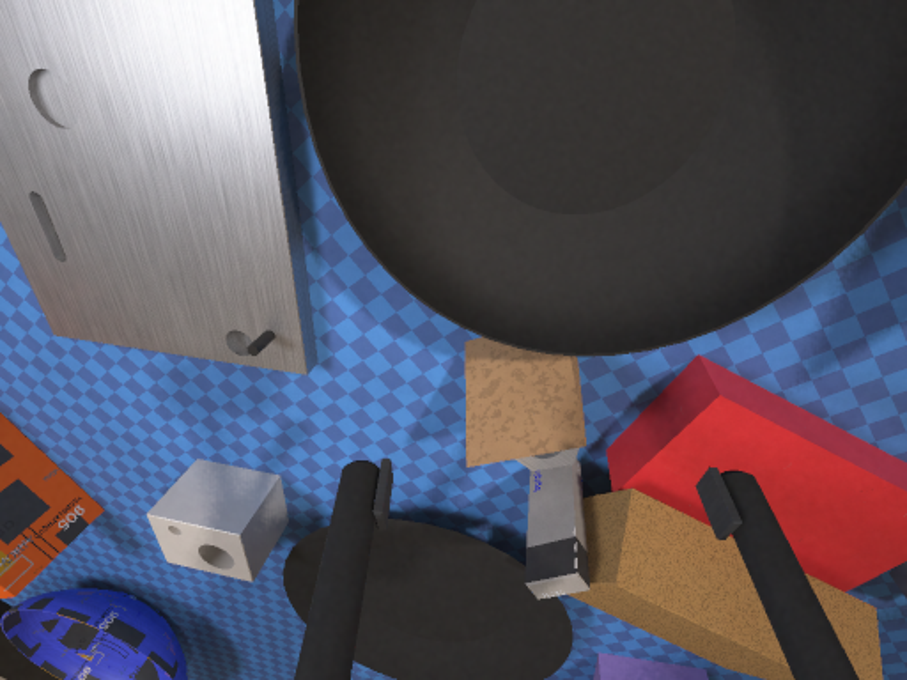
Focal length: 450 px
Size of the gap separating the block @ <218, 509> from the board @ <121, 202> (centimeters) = 10.0
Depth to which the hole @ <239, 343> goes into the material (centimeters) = 0.9
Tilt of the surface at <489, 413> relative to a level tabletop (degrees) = 66
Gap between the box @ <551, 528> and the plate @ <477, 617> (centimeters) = 5.1
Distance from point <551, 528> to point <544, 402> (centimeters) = 6.9
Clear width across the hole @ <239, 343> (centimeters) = 1.6
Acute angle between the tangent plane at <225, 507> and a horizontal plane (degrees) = 90
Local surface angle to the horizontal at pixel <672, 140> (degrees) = 0
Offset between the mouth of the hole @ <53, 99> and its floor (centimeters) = 0.3
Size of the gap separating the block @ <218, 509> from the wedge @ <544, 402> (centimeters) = 16.9
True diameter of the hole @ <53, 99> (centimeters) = 2.3
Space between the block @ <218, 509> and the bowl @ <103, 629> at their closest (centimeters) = 15.6
